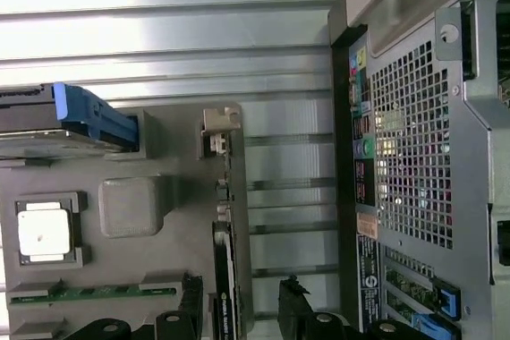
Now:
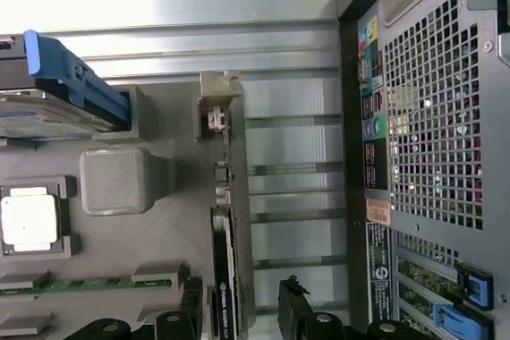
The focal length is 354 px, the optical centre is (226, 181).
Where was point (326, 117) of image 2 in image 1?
[319, 136]
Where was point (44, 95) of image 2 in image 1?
[67, 133]
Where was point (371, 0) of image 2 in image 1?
[361, 31]
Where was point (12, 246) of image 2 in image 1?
[28, 257]
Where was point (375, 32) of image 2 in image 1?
[364, 60]
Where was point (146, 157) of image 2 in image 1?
[156, 184]
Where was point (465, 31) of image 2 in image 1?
[438, 74]
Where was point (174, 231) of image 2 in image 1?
[178, 242]
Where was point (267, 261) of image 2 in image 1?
[265, 270]
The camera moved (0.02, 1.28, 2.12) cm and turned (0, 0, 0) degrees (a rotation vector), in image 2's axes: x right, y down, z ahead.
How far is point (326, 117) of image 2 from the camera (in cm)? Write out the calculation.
In image 1: (319, 136)
Lens distortion: small
Corrected for the turn = (319, 136) rotated by (0, 0, 0) degrees = (319, 136)
Parallax in y = 136 - 117 = 19 px
Pixels from centre = 136 - 181 = -45 px
Depth = (focal length · move down - pixels from centre · move ahead) / parallax = (354 · 1.28 - (-45) · 2.12) / 19 = (453.12 - (-95.4)) / 19 = 548.52 / 19 = 28.9 cm
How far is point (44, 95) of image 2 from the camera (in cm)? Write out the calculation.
In image 1: (67, 133)
Lens distortion: small
Corrected for the turn = (67, 133) rotated by (0, 0, 0) degrees = (67, 133)
Parallax in y = 133 - 95 = 38 px
Pixels from centre = 133 - 181 = -48 px
Depth = (focal length · move down - pixels from centre · move ahead) / parallax = (354 · 1.28 - (-48) · 2.12) / 38 = (453.12 - (-101.76)) / 38 = 554.88 / 38 = 14.6 cm
